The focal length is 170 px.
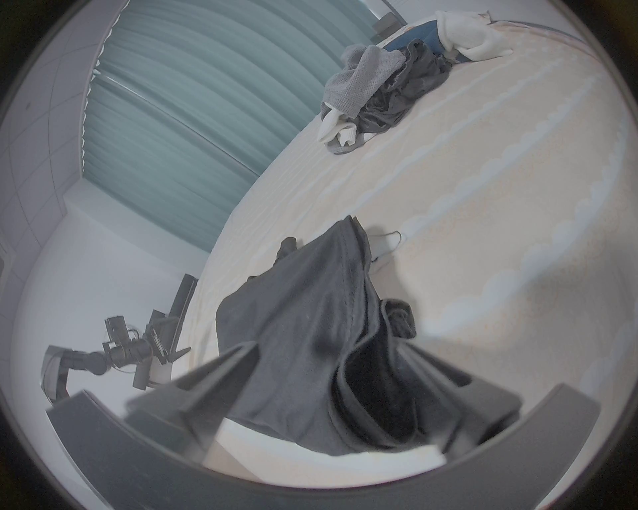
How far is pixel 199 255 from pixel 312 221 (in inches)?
107.95

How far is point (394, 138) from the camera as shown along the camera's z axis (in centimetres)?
20.3

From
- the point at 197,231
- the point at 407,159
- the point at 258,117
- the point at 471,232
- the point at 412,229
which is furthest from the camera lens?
the point at 197,231

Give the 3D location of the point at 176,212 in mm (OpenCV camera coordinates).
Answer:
(-1834, -551, 1797)

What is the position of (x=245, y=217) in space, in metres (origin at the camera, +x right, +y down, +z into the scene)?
(-0.326, -0.167, 0.725)

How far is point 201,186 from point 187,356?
69.75 inches

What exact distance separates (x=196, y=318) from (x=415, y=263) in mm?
794

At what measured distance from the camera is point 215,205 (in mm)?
1792

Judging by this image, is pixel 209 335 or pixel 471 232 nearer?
pixel 471 232

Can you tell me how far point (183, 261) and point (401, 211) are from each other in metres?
2.810

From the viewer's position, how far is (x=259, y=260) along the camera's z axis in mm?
335

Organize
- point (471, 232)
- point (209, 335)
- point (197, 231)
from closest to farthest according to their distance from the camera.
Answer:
point (471, 232) → point (209, 335) → point (197, 231)

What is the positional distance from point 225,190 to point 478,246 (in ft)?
6.728

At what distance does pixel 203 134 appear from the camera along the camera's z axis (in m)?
1.186

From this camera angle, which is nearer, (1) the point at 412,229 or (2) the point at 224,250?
(1) the point at 412,229

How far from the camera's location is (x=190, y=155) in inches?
51.52

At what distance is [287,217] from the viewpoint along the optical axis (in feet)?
1.082

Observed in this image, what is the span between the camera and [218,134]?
121.2cm

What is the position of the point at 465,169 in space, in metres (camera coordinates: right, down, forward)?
(0.126, -0.074, 0.110)

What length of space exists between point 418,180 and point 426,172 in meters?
0.012

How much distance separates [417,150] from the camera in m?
0.161

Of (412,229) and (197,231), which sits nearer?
(412,229)

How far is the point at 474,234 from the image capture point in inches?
3.57
